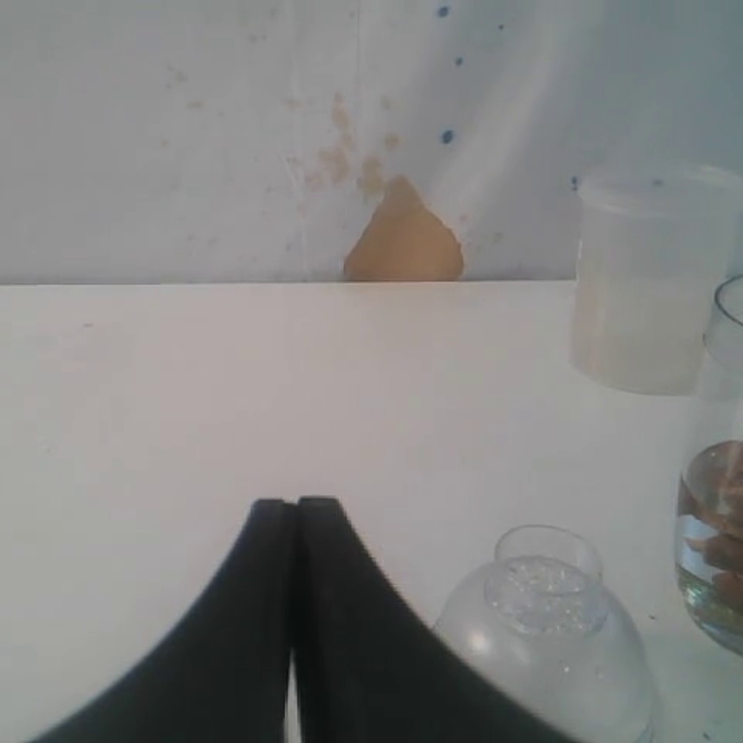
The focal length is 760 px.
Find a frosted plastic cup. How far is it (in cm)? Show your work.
Position in the image: (658, 225)
Edges: (652, 392), (664, 166)
Size in pixels = sqrt((664 - 652)**2 + (392 - 166)**2) = 226 px
Actual size ~ 15.0 cm
Depth = focal length * actual size / size in pixels = 760 * 15.0 / 226 = 50.4 cm
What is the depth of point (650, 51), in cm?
59.5
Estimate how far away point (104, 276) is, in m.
0.73
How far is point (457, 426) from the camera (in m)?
0.49
